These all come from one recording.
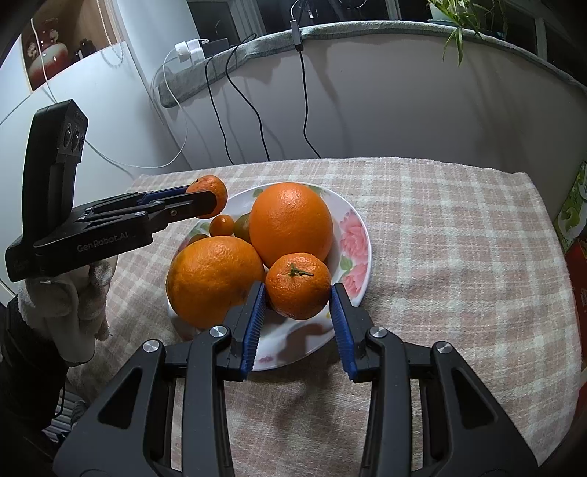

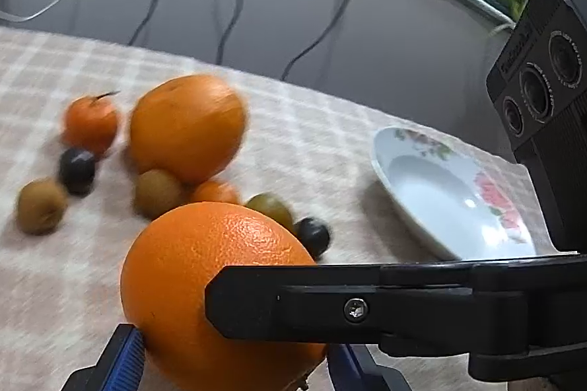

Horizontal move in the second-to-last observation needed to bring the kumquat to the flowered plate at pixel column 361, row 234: right.
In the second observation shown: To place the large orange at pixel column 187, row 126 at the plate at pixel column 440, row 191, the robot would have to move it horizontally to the right in the image.
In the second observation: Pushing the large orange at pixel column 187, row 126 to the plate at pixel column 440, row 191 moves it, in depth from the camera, farther
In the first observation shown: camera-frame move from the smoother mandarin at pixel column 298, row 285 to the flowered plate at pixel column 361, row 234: 0.049 metres right, 0.024 metres up and 0.057 metres forward
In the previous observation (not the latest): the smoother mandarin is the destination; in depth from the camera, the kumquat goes closer
